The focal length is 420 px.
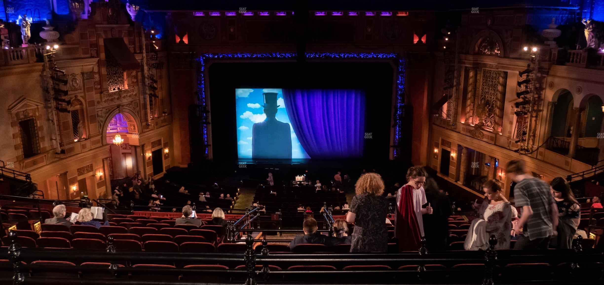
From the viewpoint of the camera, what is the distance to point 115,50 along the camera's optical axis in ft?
62.0

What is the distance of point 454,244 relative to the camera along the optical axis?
6031 mm

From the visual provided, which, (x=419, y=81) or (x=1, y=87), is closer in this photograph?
(x=1, y=87)

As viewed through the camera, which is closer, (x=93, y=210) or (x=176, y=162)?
(x=93, y=210)

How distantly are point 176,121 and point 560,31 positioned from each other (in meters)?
18.8

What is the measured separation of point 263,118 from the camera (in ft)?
80.7

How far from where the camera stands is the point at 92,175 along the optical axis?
1850 centimetres

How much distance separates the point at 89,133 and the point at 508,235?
1782 cm

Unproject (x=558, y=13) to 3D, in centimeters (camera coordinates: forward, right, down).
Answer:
(1752, 1059, -532)

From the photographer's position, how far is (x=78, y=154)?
1764 centimetres

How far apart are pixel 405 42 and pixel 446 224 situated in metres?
18.6

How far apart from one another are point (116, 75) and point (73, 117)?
323 centimetres

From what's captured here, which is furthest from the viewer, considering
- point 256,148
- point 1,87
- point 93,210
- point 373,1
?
point 256,148

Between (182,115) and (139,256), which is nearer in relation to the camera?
(139,256)

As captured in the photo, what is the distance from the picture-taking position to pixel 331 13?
72.3 ft

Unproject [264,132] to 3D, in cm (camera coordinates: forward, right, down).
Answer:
(2467, -219, -61)

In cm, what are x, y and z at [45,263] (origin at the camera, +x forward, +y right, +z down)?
(372, -225, 106)

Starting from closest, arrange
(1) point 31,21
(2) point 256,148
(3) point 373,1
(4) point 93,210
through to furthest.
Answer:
(4) point 93,210 → (1) point 31,21 → (3) point 373,1 → (2) point 256,148

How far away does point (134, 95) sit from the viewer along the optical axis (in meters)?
21.1

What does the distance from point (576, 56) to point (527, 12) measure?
9.71 ft

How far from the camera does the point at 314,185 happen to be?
846 inches

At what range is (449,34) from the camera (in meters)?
21.2

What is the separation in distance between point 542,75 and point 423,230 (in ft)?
48.3
